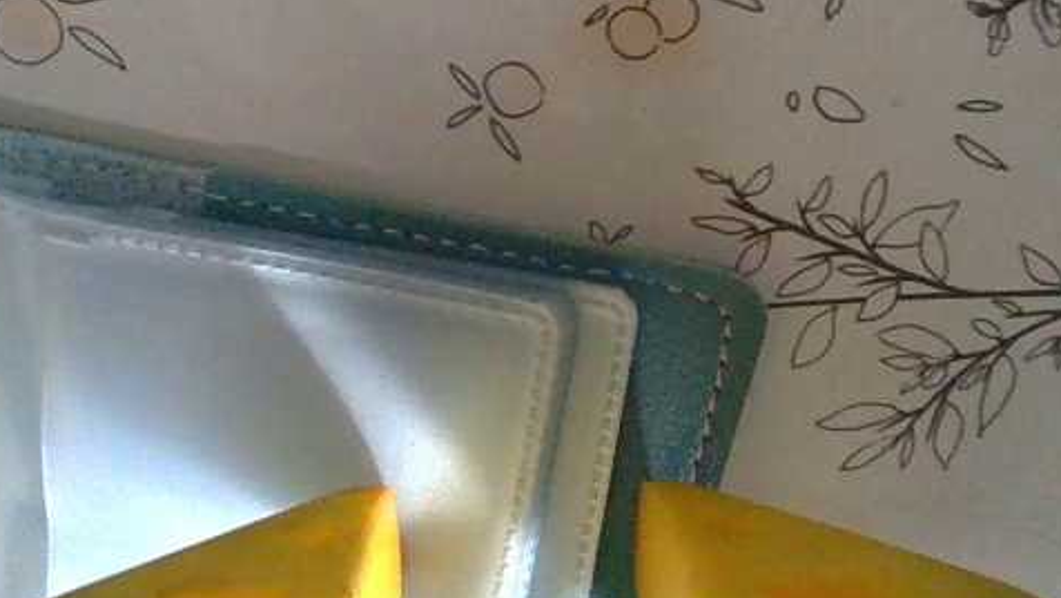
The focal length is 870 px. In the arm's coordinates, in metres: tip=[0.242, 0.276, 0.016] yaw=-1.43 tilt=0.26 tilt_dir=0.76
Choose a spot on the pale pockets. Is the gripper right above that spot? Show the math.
Pale pockets: pixel (239, 400)
Going straight down, the gripper lands at: (522, 524)
Gap right in the image ≈ -0.029 m
Gap up in the image ≈ 0.014 m
Image right, in the arm's axes = (cos(yaw), sin(yaw)) = (cos(-1.43), sin(-1.43)) = (0.140, -0.990)
Image up, in the arm's axes = (-sin(yaw), cos(yaw)) = (0.990, 0.140)
Move = gap right * image right + gap up * image up = -0.029 * (0.140, -0.990) + 0.014 * (0.990, 0.140) = (0.010, 0.031) m
Goal = tip + move = (0.242, 0.276) + (0.010, 0.031) = (0.252, 0.307) m
Length of the move = sqrt(0.010^2 + 0.031^2) = 0.033 m
Lined up (within 0.02 m)? 0.033 >= 0.02, so no
